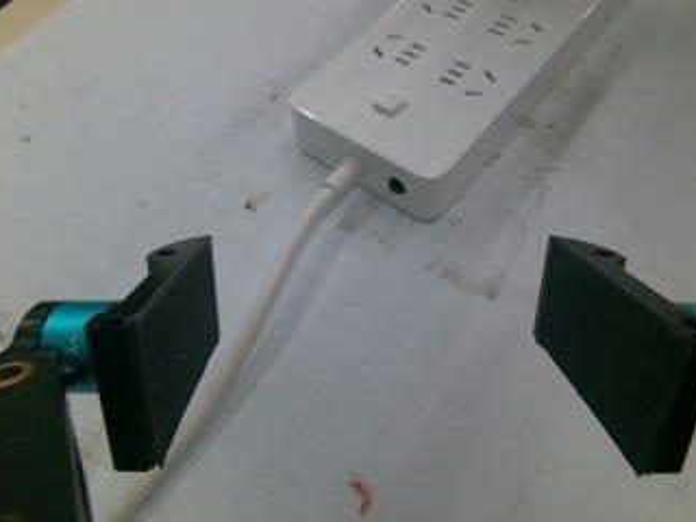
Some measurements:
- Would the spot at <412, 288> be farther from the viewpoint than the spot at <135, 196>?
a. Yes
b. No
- b
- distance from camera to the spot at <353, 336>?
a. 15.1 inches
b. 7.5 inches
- b
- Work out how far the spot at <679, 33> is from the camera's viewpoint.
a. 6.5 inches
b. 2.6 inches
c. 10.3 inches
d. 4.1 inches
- c
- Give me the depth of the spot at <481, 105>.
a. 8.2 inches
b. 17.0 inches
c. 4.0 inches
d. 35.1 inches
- a
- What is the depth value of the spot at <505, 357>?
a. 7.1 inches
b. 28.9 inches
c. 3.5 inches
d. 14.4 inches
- a
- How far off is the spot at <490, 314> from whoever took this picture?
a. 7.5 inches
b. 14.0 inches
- a
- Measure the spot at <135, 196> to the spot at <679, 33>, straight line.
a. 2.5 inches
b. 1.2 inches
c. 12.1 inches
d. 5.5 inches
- c
